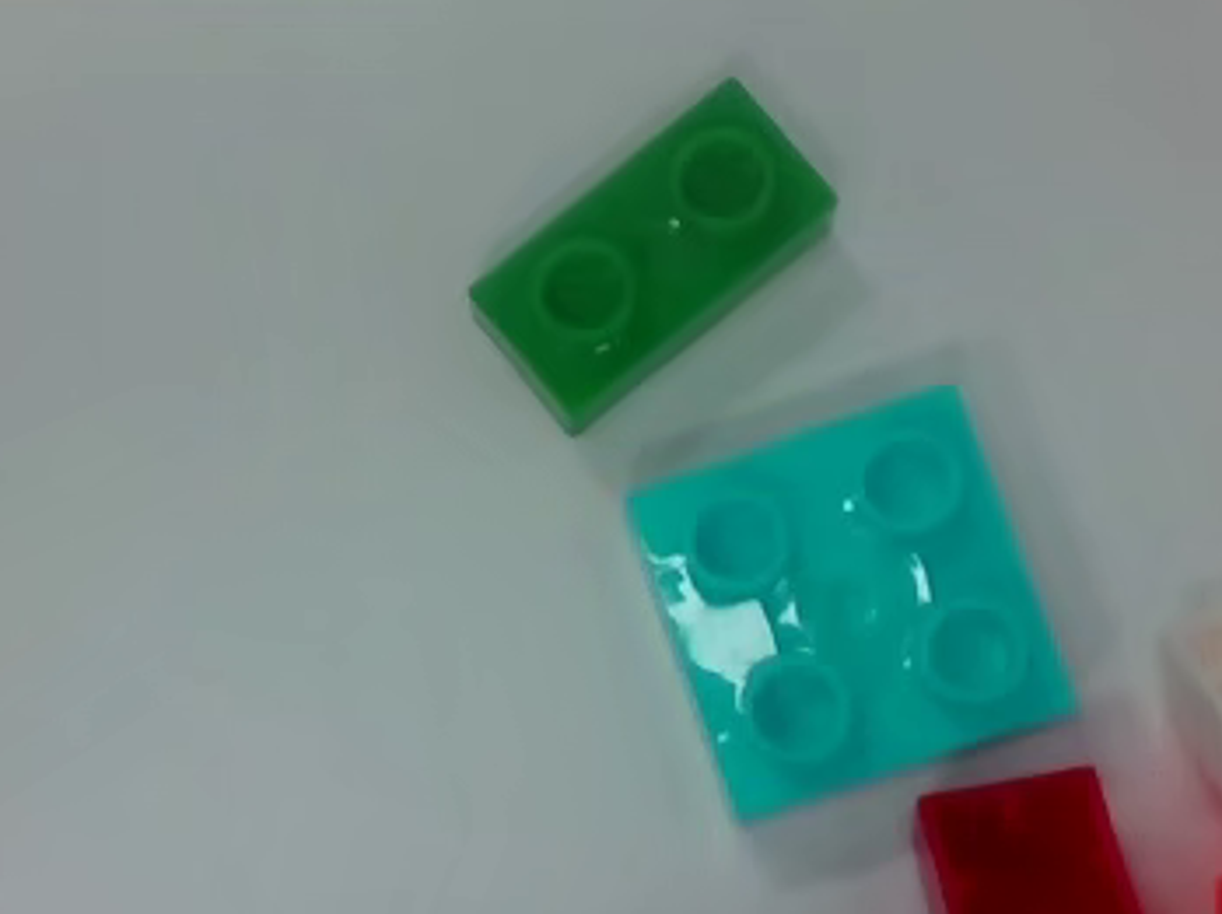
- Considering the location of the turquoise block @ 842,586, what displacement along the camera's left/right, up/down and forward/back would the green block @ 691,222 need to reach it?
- 1.3 cm right, 3.3 cm down, 0.5 cm back.
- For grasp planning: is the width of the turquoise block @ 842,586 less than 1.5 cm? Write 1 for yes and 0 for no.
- 0
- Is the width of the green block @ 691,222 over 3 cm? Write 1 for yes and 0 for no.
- 0
